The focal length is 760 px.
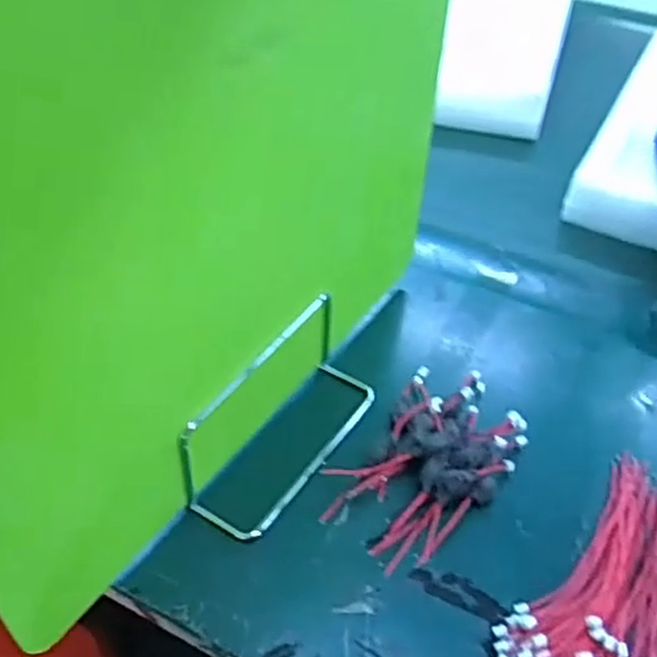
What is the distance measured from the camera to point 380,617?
0.430 m

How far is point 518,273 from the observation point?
631 millimetres

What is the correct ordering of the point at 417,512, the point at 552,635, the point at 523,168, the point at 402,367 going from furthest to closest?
the point at 523,168 > the point at 402,367 > the point at 417,512 > the point at 552,635

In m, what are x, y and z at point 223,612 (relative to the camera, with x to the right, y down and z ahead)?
(-0.061, 0.164, 0.429)

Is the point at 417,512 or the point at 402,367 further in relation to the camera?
the point at 402,367

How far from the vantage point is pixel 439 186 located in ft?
2.449

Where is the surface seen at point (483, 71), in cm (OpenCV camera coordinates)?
(15.4, -25.9, 80.0)

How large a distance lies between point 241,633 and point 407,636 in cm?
9.3

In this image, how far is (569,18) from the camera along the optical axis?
88.2 centimetres

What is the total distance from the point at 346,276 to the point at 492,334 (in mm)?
130

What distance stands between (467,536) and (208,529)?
15.9 centimetres

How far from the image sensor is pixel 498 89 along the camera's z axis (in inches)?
30.78

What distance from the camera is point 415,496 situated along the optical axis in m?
0.478

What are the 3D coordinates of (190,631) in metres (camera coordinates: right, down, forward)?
(-0.079, 0.172, 0.421)

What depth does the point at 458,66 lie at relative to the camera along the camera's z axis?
805mm

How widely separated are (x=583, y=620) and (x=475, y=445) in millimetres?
120

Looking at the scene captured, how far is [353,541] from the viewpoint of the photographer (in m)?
0.463

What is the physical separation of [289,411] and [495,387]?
0.489 ft

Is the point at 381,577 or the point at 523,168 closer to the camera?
the point at 381,577

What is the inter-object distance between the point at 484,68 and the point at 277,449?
49.4cm

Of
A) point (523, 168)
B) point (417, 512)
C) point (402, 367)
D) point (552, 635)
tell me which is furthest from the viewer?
point (523, 168)

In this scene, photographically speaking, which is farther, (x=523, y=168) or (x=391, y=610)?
(x=523, y=168)

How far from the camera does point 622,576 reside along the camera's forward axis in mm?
440
